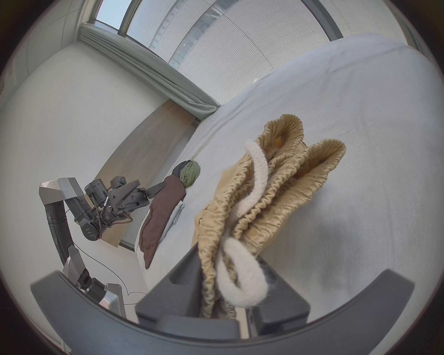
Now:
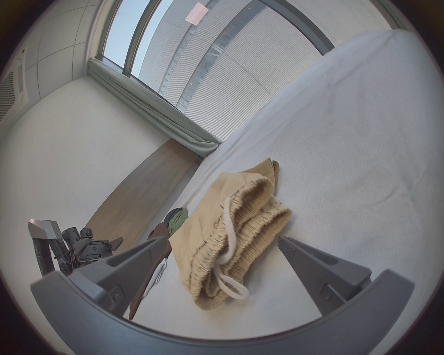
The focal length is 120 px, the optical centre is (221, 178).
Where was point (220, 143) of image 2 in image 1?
[219, 106]
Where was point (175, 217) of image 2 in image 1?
[186, 167]
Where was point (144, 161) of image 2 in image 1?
[143, 122]
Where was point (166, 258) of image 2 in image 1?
[182, 200]
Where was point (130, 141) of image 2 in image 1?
[126, 102]
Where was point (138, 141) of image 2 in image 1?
[135, 102]
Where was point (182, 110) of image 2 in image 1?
[182, 72]
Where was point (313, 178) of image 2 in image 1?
[304, 126]
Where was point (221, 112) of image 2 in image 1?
[223, 76]
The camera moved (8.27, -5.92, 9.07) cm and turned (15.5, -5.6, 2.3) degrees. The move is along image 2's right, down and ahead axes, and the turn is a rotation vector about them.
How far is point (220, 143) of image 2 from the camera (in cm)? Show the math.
Same point in image 1: (219, 106)
Lens distortion: too large to triangulate
Depth by eye ~ 122.4 cm
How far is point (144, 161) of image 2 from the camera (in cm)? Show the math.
Same point in image 1: (143, 122)
Lens distortion: too large to triangulate
Depth by eye ~ 101.8 cm
